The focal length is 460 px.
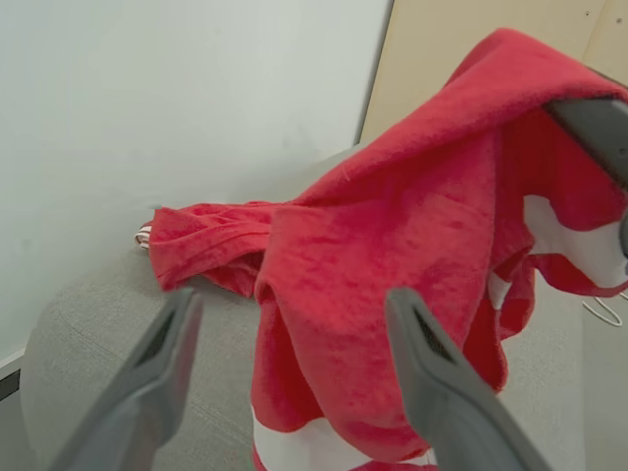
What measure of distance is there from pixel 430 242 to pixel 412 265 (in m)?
0.012

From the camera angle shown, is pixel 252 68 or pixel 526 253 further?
pixel 252 68

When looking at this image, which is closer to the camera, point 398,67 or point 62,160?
point 62,160

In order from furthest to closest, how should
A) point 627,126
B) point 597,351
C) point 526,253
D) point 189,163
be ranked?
point 597,351 → point 189,163 → point 526,253 → point 627,126

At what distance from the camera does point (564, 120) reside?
7.47 inches

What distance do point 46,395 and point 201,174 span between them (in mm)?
634

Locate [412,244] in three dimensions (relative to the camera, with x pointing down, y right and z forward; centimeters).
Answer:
(0.4, 4.2, 19.8)

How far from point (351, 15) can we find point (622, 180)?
4.450 feet

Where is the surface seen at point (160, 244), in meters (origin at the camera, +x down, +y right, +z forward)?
(0.009, -0.154, 0.453)

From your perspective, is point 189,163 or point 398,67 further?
point 398,67

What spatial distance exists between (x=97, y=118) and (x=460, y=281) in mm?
683

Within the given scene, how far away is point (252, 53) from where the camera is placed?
1.021 meters

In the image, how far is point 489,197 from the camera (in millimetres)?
194

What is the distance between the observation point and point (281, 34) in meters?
1.094

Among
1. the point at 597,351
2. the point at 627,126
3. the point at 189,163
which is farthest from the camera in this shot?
the point at 597,351

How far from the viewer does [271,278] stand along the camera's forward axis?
0.199 meters

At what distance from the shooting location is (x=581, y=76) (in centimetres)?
18.1

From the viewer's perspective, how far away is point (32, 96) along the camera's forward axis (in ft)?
1.964

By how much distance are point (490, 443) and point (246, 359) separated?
0.370m

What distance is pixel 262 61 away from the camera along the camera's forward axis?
1.062 meters

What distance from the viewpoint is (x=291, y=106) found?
4.144ft

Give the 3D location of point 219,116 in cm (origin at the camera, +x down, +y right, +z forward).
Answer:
(-25.6, -20.4, 99.1)

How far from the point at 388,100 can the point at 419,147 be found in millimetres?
1547
